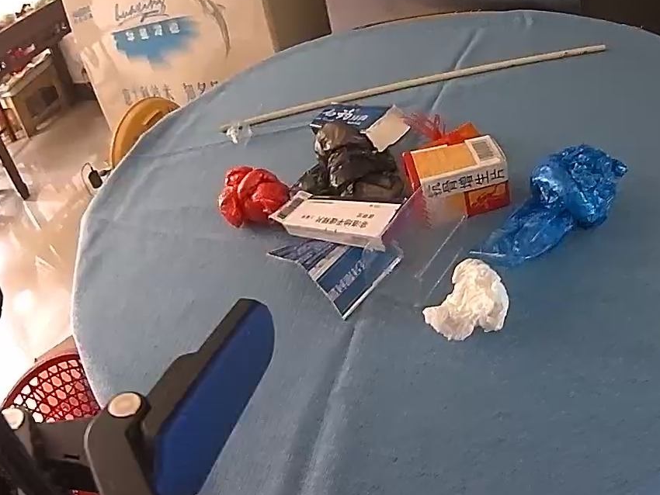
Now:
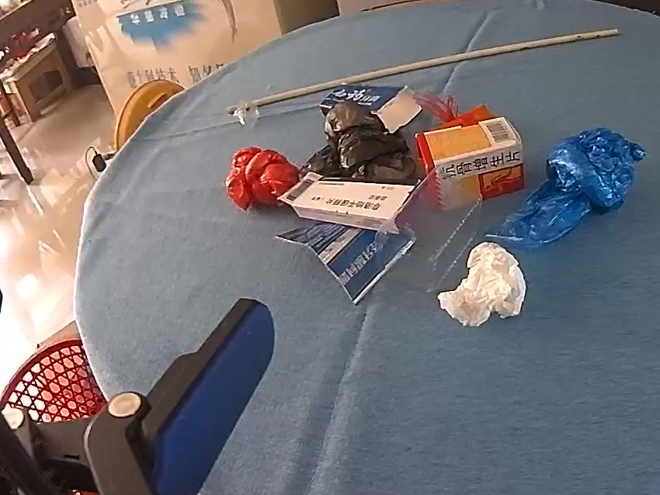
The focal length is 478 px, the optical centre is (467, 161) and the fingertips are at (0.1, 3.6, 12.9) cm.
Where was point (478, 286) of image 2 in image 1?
[463, 301]
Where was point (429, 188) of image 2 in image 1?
[416, 205]
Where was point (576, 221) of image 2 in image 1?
[559, 237]
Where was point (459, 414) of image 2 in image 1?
[444, 427]
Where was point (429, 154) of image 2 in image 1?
[416, 173]
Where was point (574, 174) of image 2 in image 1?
[557, 191]
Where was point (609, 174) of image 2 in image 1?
[592, 190]
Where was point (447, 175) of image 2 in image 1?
[433, 193]
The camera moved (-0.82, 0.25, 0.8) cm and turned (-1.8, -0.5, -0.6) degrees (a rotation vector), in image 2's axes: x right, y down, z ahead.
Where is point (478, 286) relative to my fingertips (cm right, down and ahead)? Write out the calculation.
Same point in image 1: (463, 301)
Lens distortion: too large to triangulate
Estimated depth ~ 29.7 cm
Right of the camera = (x - centre x) * depth / focal length = (478 - 467) * 29.7 / 478 = 0.7 cm
Down from the camera = (y - centre y) * depth / focal length = (286 - 161) * 29.7 / 478 = 7.8 cm
From the fingertips = (right, down, depth) - fingertips = (0.7, 7.8, 29.7) - (0.1, 3.6, 12.9) = (0.6, 4.2, 16.8) cm
Would closing now pinch that exact spot? no
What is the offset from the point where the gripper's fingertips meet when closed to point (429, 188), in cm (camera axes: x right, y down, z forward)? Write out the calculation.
Same point in image 1: (416, 205)
Lens distortion: small
With the camera's turn undone = (416, 205) rotated by (1.8, 0.5, 0.6) degrees = (420, 189)
Parallax in x = 420 - 429 = -9 px, too small to triangulate
Estimated depth ~ 37.9 cm
Right of the camera = (x - centre x) * depth / focal length = (429 - 467) * 37.9 / 478 = -3.0 cm
Down from the camera = (y - centre y) * depth / focal length = (188 - 161) * 37.9 / 478 = 2.1 cm
From the fingertips = (right, down, depth) - fingertips = (-3.0, 2.1, 37.9) - (0.1, 3.6, 12.9) = (-3.1, -1.5, 25.0) cm
Would closing now pinch that exact spot? no
